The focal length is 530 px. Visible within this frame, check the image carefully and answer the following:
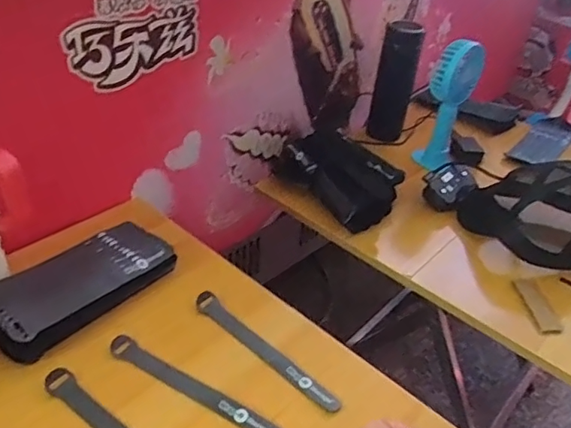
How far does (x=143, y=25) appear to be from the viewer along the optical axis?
2.086ft

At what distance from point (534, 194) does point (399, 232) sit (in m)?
0.253

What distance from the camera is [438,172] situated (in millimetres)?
875

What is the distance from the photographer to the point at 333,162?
84.2 centimetres

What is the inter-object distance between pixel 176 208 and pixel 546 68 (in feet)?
4.063

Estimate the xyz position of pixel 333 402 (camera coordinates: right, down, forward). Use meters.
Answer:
(0.047, 0.182, 0.511)

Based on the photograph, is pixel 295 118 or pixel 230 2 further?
pixel 295 118

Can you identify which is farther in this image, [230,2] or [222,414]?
[230,2]

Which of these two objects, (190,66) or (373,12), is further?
(373,12)

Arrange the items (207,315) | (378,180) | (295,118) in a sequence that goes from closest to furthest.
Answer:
(207,315)
(378,180)
(295,118)

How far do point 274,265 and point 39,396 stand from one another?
3.310 feet

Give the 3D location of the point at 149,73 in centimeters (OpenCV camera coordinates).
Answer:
(-17.3, -17.9, 67.6)

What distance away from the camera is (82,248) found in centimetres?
62.4

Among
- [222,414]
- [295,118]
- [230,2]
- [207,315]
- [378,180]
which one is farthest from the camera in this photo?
[295,118]

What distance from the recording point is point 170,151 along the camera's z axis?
2.521ft

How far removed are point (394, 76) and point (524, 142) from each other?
14.18 inches

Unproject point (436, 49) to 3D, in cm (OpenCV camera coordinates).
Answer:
(32.4, -35.3, 113.5)

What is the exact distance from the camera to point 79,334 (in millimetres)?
546

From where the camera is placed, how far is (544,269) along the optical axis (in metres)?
0.751

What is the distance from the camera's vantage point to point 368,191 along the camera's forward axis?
0.797m

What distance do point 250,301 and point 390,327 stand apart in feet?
2.640

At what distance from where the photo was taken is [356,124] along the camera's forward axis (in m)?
1.044

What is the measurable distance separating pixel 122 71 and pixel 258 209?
1.522ft
